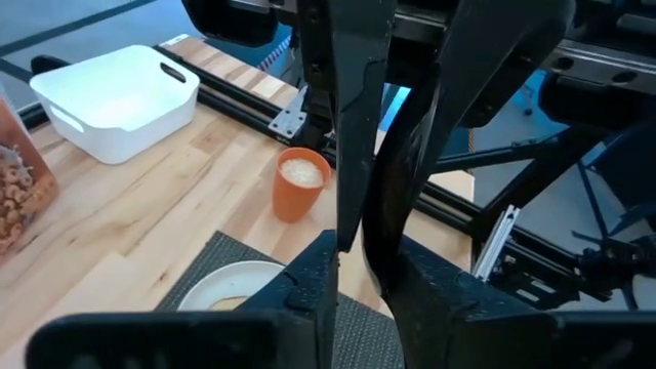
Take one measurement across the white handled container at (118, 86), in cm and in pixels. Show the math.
Real size ≈ 17.2 cm
Edge pixels: (105, 54), (136, 154)
Apparent size = √((136 - 105)² + (154 - 54)²) = 105 px
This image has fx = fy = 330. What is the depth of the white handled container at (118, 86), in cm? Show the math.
Distance from the camera = focal length × real size / apparent size = 330 × 17.2 / 105 = 54.1 cm
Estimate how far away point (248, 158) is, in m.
0.59
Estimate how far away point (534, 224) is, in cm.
219.9
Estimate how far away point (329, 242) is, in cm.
9.6
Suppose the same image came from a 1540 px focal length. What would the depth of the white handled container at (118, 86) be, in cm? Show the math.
Distance from the camera = focal length × real size / apparent size = 1540 × 17.2 / 105 = 252.3 cm
